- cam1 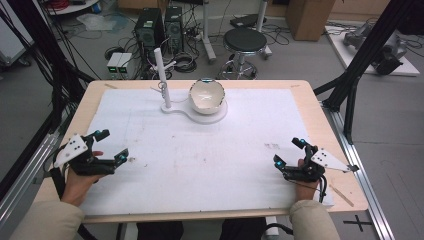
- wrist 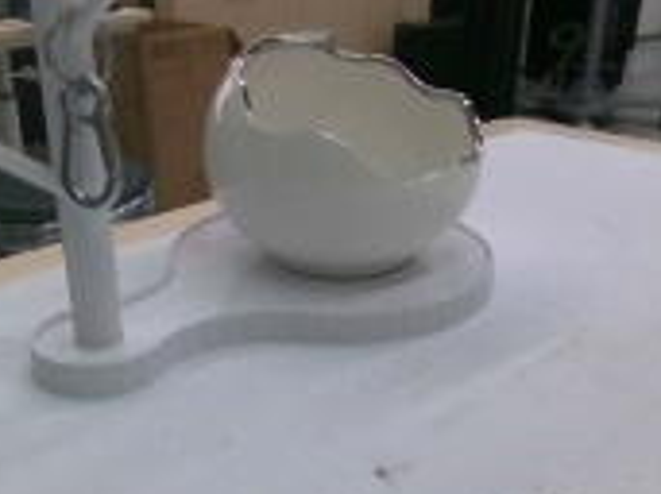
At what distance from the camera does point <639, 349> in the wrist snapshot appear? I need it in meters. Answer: 0.384
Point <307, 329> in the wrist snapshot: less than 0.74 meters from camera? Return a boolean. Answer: True
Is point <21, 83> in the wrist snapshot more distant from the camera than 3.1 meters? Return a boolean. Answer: False
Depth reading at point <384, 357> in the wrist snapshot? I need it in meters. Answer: 0.367
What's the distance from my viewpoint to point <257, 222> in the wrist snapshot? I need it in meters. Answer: 0.393
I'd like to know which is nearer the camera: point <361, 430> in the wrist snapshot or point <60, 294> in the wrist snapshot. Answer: point <361, 430> in the wrist snapshot
